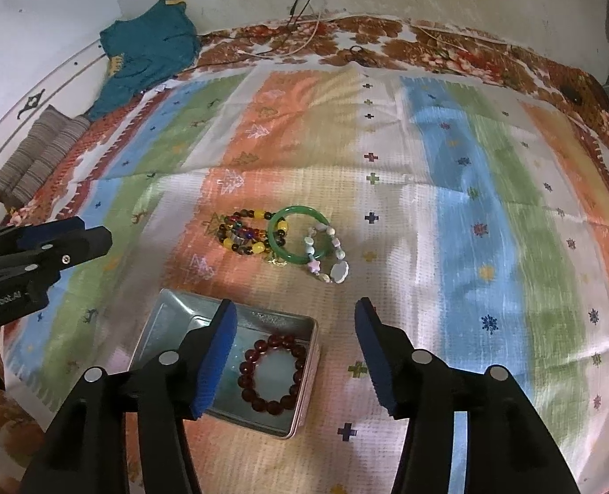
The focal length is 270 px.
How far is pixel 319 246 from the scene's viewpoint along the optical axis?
301mm

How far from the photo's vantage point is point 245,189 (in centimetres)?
35.4

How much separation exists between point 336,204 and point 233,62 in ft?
2.107

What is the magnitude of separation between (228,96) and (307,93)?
0.178 m

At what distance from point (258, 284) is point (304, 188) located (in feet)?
0.458

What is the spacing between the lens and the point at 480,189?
1.021 ft

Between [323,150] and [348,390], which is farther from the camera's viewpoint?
[323,150]

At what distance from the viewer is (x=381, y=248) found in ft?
0.935

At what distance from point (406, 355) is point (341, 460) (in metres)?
0.163

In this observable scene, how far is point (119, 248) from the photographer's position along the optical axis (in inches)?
12.66

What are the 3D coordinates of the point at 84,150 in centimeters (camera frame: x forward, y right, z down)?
(52.2, -59.4, -25.7)

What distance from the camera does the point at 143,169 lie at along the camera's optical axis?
0.416 metres

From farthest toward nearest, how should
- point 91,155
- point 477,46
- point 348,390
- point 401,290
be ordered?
point 477,46
point 91,155
point 401,290
point 348,390

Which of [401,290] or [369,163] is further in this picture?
[369,163]

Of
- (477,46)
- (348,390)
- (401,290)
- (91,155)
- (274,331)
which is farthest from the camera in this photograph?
(477,46)

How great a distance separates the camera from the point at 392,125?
40.3 cm

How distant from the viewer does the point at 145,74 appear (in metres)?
0.643

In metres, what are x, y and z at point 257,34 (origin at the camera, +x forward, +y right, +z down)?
(0.719, -0.161, -0.736)

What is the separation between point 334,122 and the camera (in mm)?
423

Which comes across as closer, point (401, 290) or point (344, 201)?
point (401, 290)

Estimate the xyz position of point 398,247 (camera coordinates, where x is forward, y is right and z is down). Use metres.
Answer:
(0.283, 0.102, 0.001)

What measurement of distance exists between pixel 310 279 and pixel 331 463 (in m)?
0.182

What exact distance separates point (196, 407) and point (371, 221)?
279 mm
